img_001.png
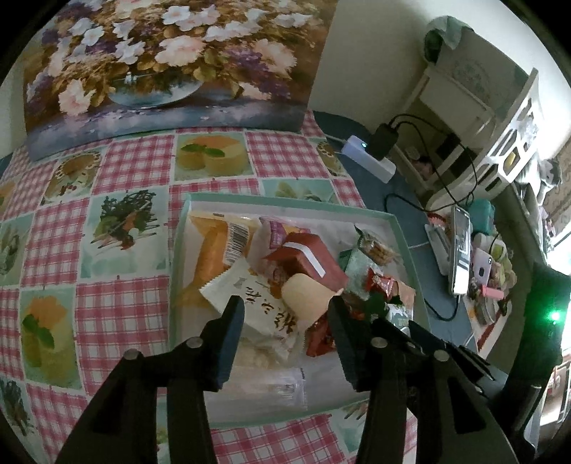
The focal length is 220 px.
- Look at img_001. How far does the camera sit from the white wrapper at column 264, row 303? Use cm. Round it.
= 16
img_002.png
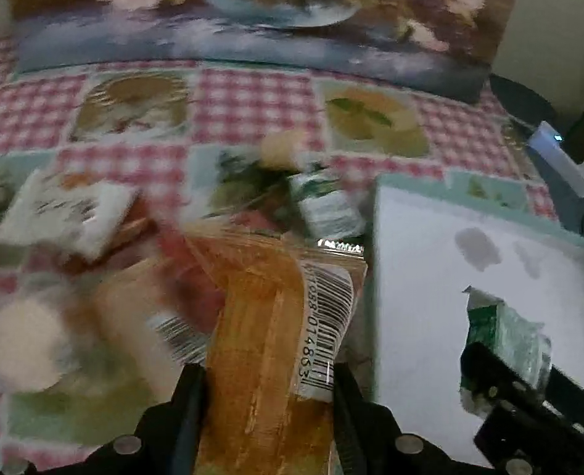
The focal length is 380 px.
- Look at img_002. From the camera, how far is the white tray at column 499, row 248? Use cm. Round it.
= 32
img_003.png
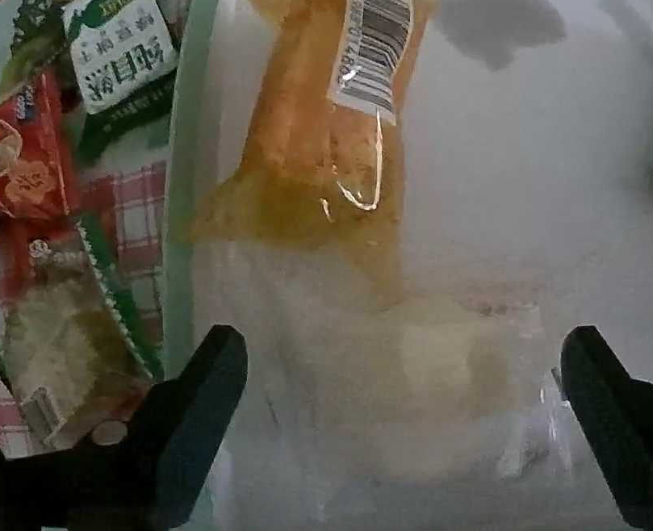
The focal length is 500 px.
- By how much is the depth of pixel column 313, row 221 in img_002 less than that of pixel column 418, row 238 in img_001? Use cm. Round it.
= 8
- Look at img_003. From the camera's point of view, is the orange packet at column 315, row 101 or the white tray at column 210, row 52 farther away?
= white tray
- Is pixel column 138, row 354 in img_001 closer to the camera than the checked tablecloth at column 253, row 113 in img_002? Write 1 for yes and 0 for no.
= 1
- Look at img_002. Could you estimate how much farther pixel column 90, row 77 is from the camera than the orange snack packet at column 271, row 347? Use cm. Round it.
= 25
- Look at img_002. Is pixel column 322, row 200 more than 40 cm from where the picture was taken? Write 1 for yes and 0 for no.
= 0
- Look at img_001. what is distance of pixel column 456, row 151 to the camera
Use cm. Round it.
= 35
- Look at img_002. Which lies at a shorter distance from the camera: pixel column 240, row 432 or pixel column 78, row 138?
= pixel column 240, row 432
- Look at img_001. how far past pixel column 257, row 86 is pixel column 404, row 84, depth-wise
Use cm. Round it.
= 11
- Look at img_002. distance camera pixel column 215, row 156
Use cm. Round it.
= 31
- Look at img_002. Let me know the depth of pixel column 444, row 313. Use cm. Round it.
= 27
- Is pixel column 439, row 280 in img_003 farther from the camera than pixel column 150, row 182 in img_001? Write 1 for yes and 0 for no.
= 0
